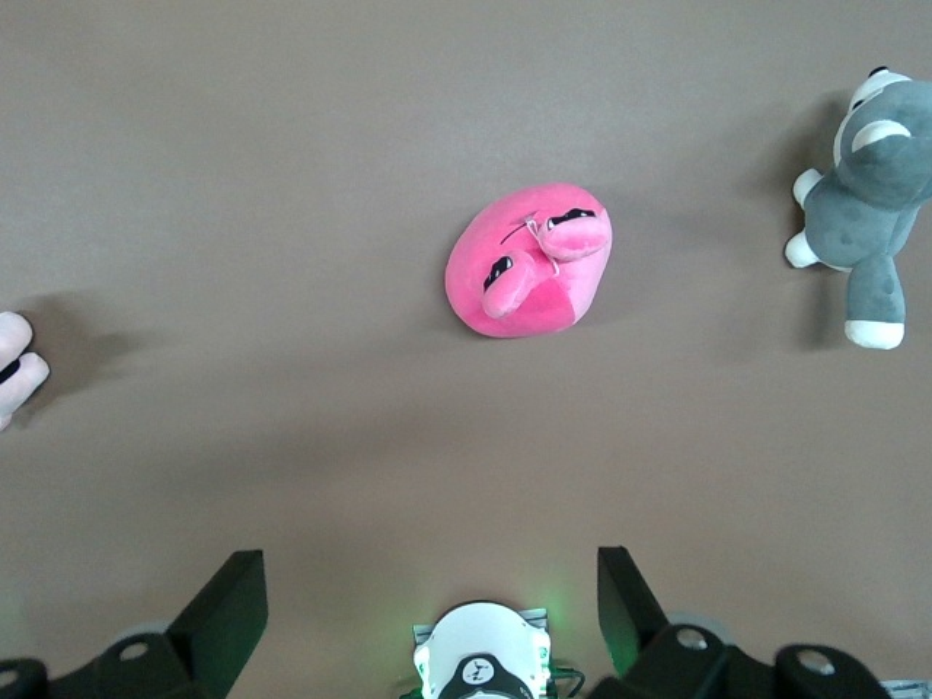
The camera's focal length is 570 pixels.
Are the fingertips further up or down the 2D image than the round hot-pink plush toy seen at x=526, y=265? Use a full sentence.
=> The fingertips are further down in the 2D image.
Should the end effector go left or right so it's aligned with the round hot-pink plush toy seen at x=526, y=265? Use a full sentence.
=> Measured against the claw, the round hot-pink plush toy seen at x=526, y=265 lies right.
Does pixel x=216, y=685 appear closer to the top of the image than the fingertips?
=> No.
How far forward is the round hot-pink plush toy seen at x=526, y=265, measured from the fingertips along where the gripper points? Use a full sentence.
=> Only counting the approach direction, the round hot-pink plush toy seen at x=526, y=265 is forward of the fingertip plane by 0.342 m.
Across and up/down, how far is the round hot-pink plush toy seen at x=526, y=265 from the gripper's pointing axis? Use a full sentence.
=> It's 0.064 m to the right and 0.096 m up in the gripper's frame.
